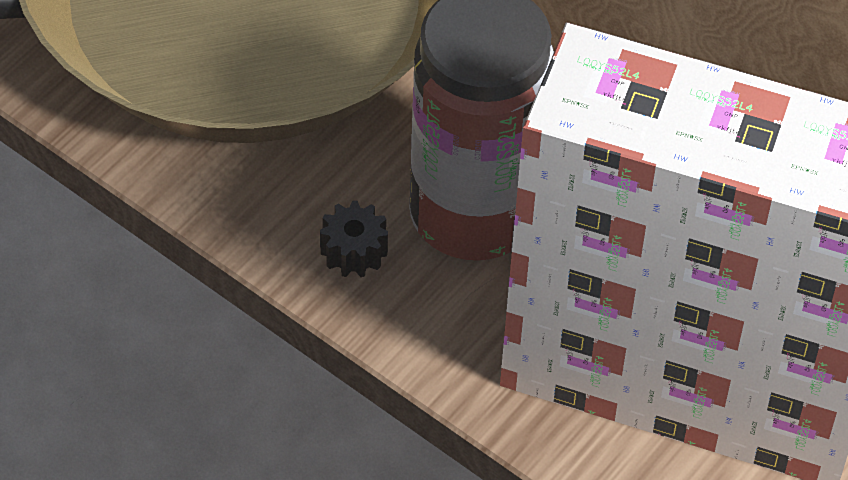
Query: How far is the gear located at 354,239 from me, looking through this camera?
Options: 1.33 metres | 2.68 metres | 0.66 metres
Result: 1.33 metres
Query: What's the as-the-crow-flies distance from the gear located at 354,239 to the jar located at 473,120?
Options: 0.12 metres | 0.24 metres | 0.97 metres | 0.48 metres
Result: 0.12 metres
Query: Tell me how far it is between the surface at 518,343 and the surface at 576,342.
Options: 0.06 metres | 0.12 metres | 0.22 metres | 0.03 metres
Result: 0.03 metres
